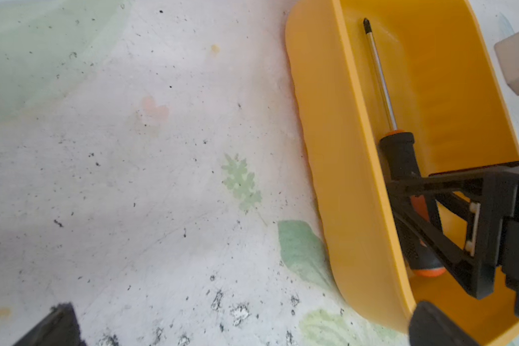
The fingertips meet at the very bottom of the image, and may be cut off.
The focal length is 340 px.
In camera coordinates, the screwdriver has a depth of 260 mm.
Measured left/right from the fingertips, the screwdriver sits 112 mm to the right.
